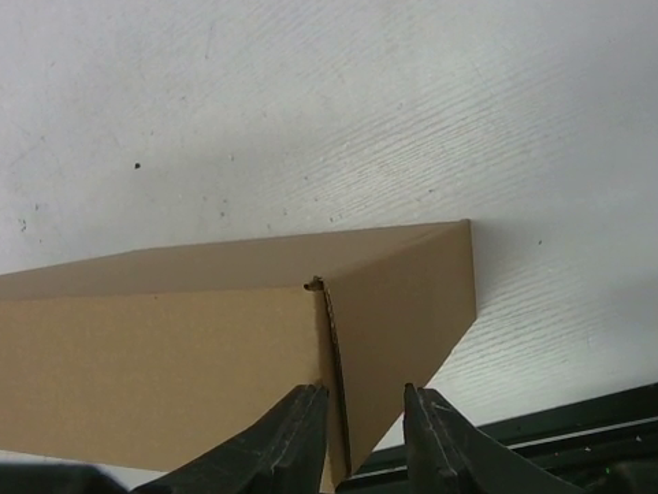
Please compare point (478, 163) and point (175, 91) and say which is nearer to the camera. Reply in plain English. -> Point (478, 163) is nearer the lens.
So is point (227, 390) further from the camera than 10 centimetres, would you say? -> yes
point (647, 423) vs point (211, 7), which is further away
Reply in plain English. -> It's point (211, 7).
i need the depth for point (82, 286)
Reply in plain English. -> Close to 22.3 centimetres.
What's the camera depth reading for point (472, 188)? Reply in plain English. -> That's 30.5 centimetres.
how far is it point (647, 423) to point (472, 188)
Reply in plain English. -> It's about 16.0 centimetres.
